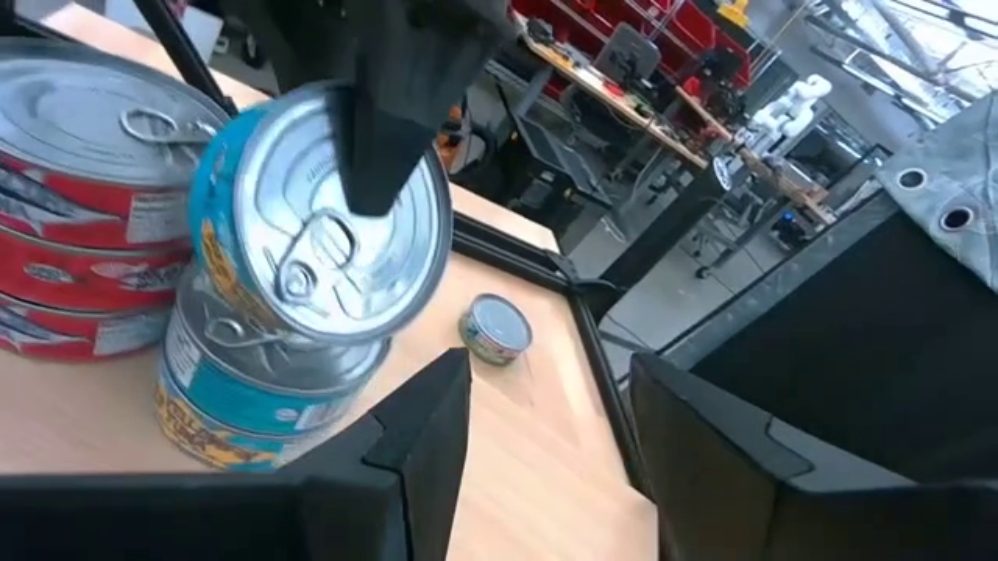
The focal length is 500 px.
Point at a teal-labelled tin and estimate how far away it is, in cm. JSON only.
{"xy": [272, 382], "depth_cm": 17.5}
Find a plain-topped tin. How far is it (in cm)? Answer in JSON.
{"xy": [328, 271], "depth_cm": 15.9}
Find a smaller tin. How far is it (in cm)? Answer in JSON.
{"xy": [493, 326], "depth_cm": 57.8}
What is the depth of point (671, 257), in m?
3.942
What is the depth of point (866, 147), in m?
3.971
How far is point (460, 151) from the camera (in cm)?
222.8
